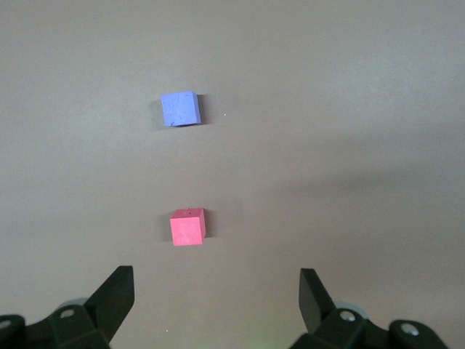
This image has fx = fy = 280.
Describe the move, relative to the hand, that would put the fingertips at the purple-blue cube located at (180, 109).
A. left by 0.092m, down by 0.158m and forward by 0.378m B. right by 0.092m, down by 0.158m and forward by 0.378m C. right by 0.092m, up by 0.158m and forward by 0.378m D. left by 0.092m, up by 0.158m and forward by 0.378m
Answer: D
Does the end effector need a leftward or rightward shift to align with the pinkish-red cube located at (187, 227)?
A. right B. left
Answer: B
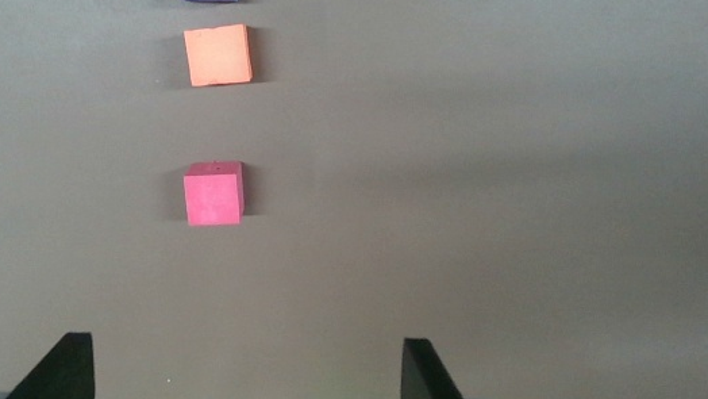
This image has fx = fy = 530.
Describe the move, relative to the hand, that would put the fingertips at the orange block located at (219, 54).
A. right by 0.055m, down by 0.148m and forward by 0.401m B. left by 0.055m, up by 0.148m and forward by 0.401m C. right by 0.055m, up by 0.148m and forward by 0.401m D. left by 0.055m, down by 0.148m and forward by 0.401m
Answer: B
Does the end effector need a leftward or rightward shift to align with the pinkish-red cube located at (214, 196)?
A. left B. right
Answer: A
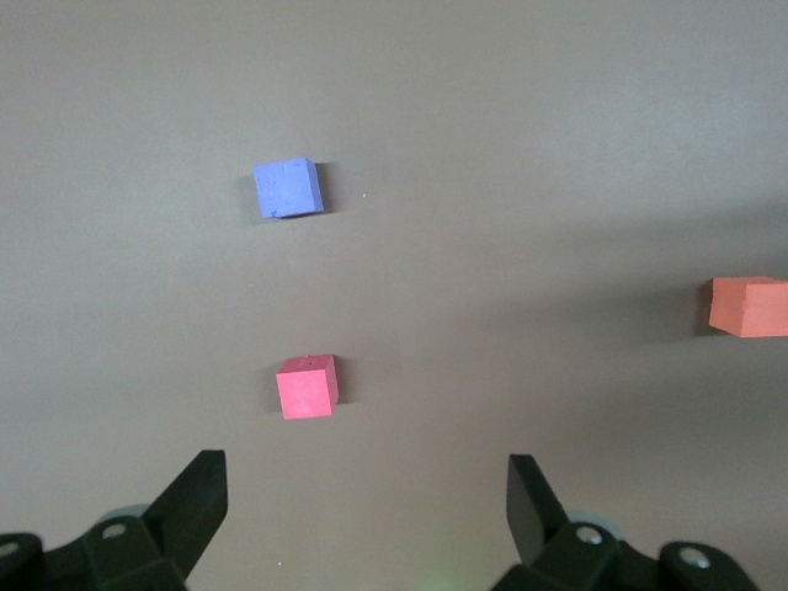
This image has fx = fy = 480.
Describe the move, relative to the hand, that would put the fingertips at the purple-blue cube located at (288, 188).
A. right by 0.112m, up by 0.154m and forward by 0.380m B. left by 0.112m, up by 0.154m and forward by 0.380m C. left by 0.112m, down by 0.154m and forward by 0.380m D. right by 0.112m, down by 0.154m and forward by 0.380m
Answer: B
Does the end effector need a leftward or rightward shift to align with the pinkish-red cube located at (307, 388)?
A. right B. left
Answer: B
